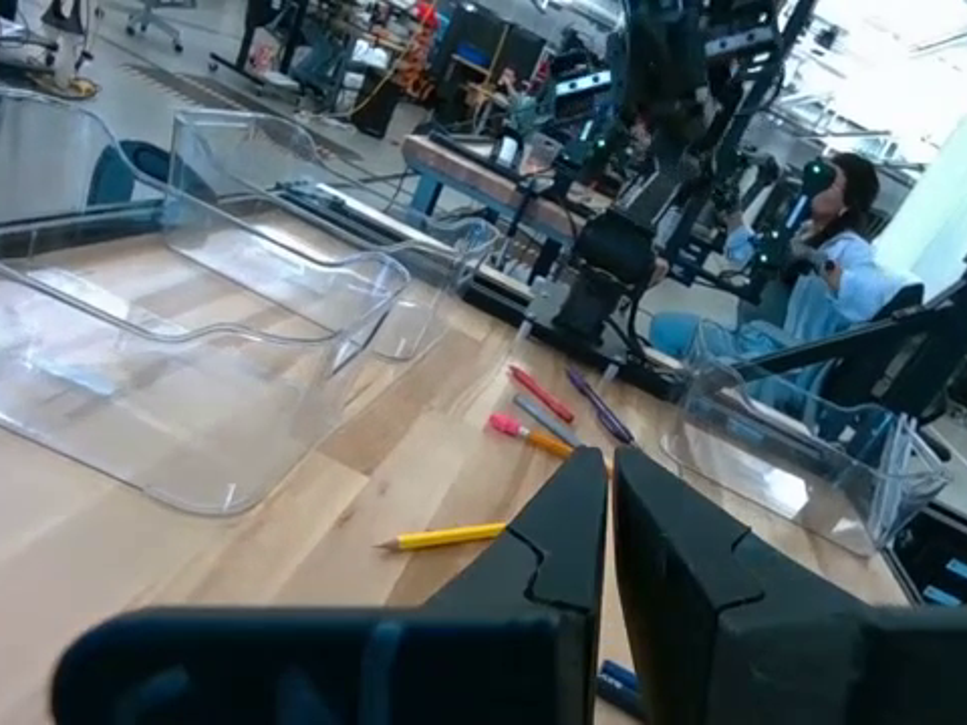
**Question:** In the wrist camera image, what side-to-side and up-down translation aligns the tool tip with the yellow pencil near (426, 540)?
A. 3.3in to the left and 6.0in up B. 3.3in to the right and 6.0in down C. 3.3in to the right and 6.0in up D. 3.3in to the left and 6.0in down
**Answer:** D

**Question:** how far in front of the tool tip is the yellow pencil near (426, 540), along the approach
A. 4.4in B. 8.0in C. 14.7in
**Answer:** B

